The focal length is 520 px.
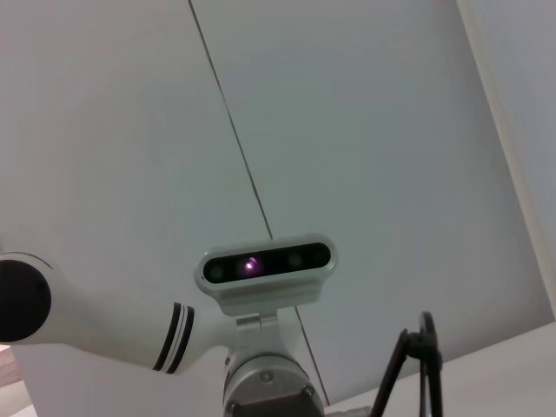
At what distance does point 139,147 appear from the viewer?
2.358 feet

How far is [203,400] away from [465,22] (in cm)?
66.1

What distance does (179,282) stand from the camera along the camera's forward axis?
2.436 feet

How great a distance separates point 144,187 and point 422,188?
1.311 ft

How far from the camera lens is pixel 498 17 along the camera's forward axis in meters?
0.700

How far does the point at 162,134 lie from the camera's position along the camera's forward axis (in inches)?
28.37

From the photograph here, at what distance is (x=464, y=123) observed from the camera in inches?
30.63

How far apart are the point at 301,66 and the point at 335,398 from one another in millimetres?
486

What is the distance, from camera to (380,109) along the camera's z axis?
2.486ft

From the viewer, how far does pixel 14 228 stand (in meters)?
0.707

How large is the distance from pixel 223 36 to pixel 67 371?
507 mm

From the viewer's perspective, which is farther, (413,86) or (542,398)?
(413,86)

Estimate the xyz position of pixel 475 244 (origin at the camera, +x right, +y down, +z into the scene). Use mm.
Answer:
(289, 52, 799)

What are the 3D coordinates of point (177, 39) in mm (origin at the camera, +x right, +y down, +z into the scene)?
(-143, -229, 710)

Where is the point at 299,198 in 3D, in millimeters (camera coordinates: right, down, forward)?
(22, -17, 754)

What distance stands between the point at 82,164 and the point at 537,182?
632 millimetres

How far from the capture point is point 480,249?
2.628 ft

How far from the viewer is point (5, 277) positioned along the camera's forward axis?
0.389 m

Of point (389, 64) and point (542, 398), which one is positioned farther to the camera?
point (389, 64)

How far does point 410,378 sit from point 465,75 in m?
0.455
